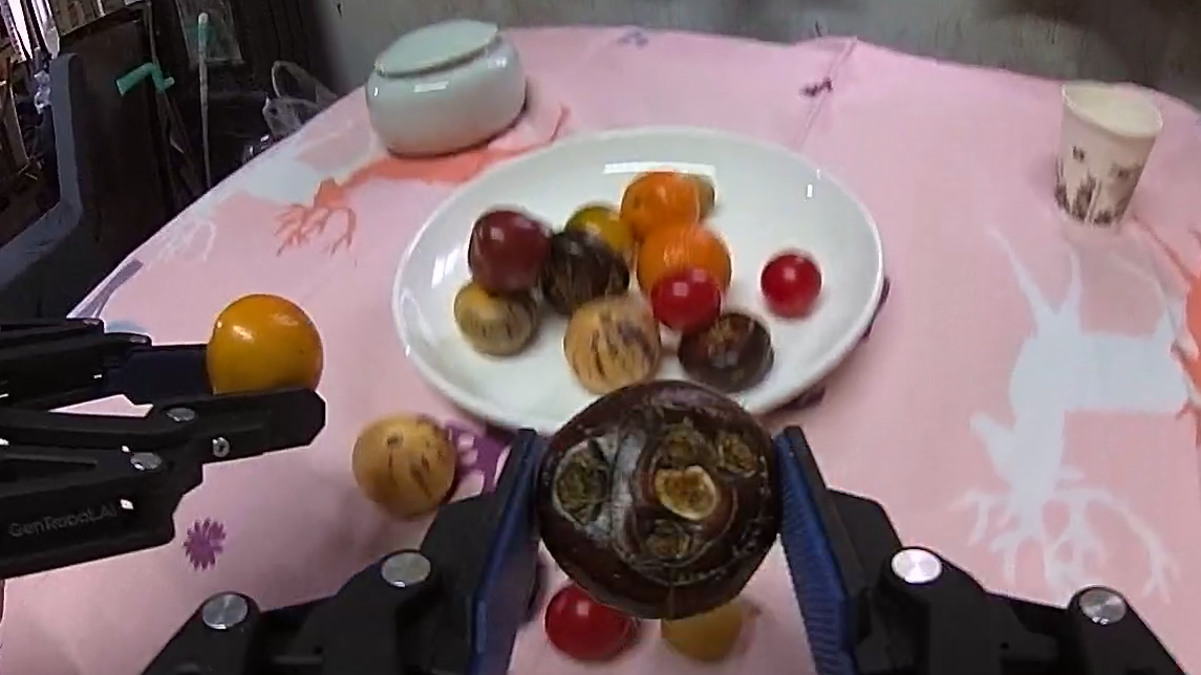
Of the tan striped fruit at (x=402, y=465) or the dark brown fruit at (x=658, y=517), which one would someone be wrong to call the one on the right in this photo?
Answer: The tan striped fruit
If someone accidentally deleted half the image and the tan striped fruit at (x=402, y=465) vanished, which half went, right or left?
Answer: Left
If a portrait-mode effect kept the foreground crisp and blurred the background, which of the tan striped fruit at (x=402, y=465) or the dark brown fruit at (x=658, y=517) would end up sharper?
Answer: The dark brown fruit
